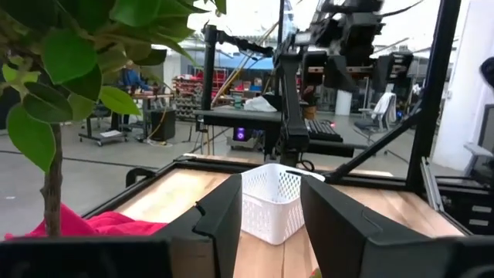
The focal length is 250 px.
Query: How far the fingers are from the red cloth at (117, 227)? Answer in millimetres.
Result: 365 millimetres.
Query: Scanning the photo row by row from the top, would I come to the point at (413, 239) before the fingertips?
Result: No.
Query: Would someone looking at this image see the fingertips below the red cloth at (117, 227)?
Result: No.
